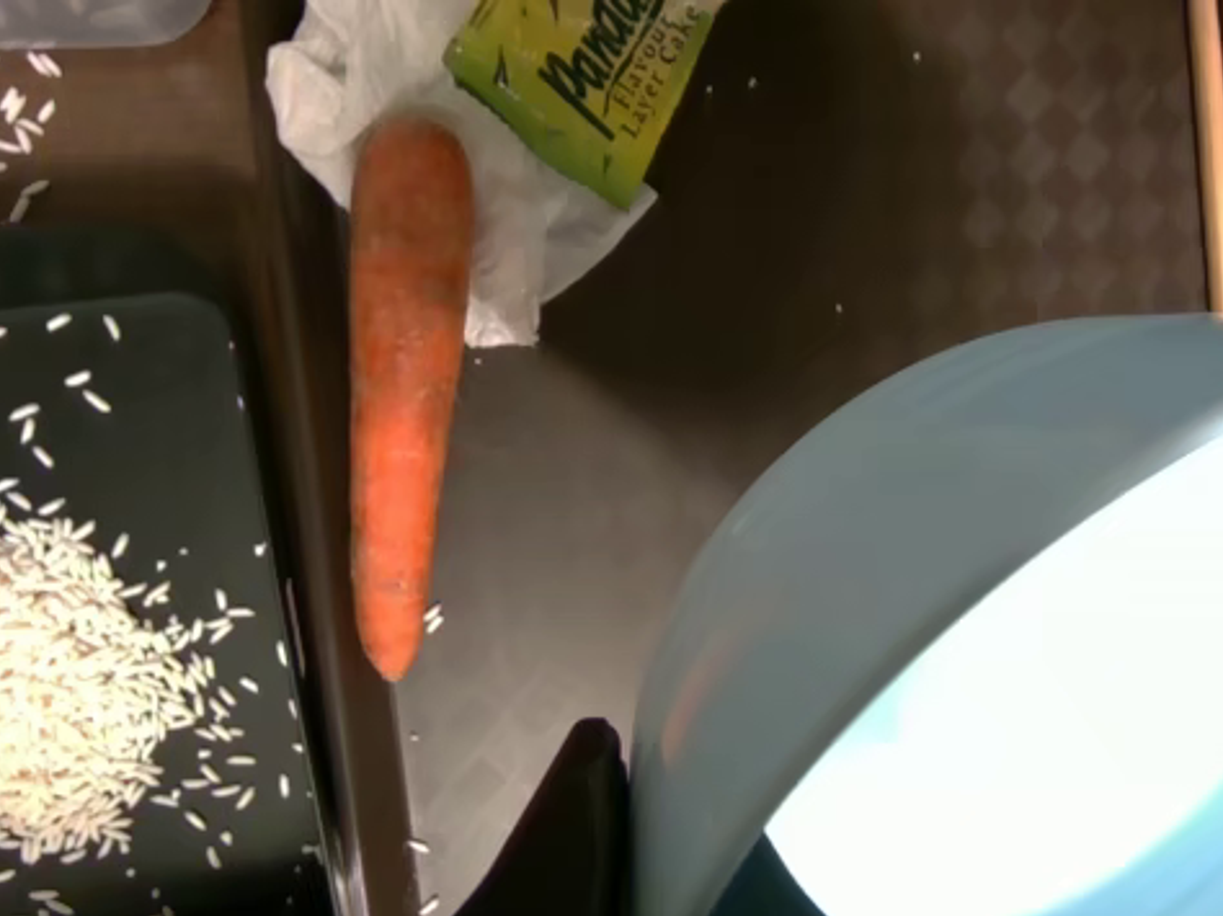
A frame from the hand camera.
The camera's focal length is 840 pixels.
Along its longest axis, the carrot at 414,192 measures 13.0 centimeters.
